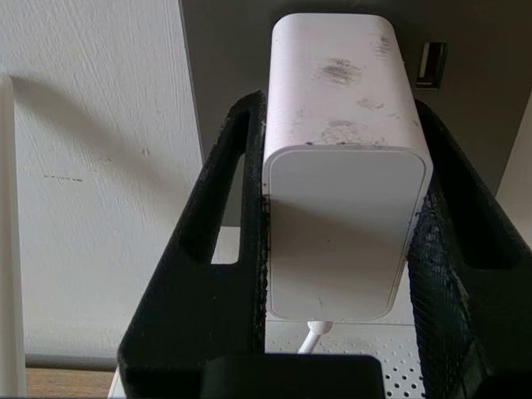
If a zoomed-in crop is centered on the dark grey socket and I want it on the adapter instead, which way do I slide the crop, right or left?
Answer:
Left
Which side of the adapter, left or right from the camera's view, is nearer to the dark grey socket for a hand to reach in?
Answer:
Right
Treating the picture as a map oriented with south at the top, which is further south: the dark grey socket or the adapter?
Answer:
The dark grey socket
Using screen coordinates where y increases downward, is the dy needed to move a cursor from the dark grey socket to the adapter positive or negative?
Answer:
Positive
